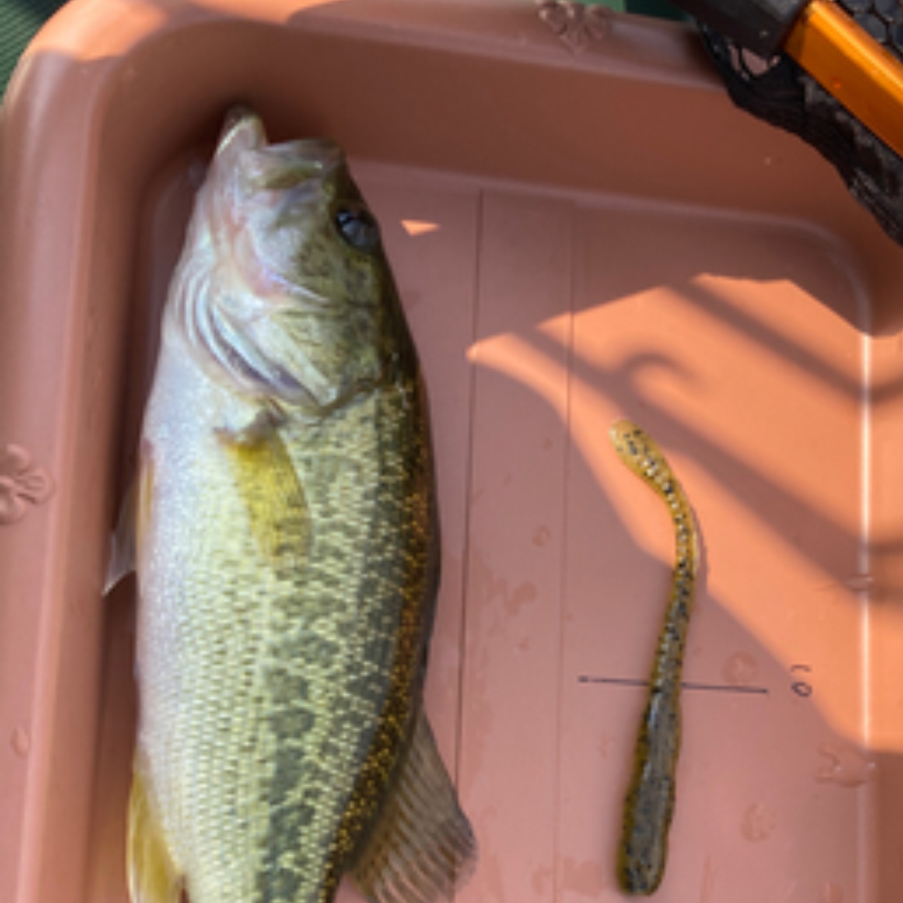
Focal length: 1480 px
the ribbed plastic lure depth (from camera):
0.310 m
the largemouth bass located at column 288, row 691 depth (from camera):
0.263 m
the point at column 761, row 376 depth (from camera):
0.330 m
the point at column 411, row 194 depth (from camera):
0.314 m
